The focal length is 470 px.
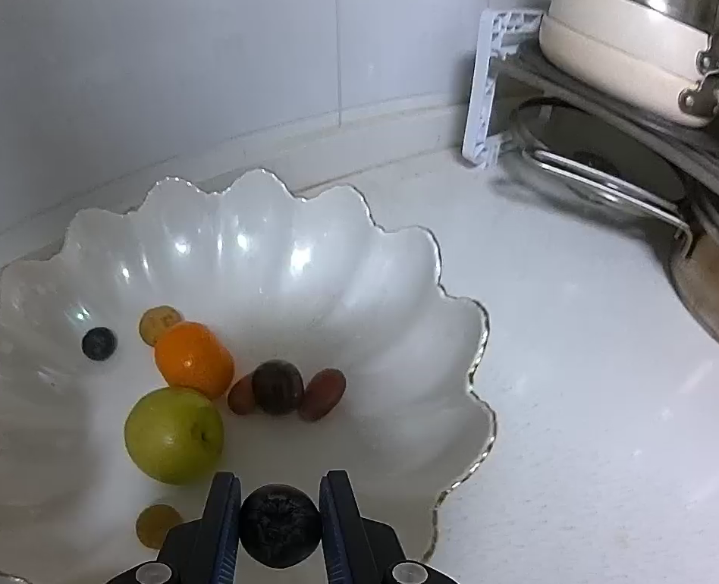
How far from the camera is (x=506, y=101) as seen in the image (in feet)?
1.396

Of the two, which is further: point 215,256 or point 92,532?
point 215,256

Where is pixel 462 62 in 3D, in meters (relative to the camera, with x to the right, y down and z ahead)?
(0.116, -0.244, 0.448)

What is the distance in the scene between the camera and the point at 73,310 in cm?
25.9

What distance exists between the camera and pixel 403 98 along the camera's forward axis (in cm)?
43.7

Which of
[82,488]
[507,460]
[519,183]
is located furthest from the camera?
[519,183]

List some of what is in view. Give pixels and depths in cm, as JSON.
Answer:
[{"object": "blueberry", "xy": [278, 525], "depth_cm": 10.3}]

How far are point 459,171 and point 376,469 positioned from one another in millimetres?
334

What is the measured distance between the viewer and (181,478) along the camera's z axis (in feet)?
0.637

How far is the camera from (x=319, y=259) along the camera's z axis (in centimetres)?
30.0

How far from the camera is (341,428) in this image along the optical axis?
239 millimetres

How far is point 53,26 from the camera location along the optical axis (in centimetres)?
21.9

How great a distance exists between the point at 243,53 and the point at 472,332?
263 millimetres

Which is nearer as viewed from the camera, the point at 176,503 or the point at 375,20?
the point at 176,503

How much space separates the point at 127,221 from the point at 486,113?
325 mm

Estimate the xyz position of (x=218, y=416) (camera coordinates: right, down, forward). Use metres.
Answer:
(-0.067, 0.059, 0.211)

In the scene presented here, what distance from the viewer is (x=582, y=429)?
0.851 feet

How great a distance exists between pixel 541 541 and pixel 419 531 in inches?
4.00
